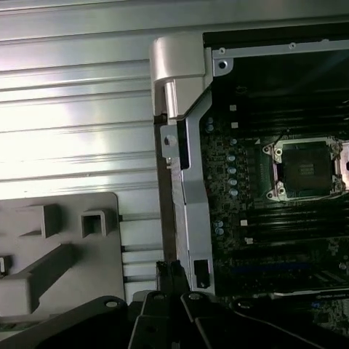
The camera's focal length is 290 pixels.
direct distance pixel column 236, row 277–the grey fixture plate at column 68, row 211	21.8 centimeters.
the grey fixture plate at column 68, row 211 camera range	35.7 centimeters.
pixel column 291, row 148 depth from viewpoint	35.9 centimeters.
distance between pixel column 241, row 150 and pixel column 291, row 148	6.1 centimeters.
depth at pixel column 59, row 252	31.6 centimeters.
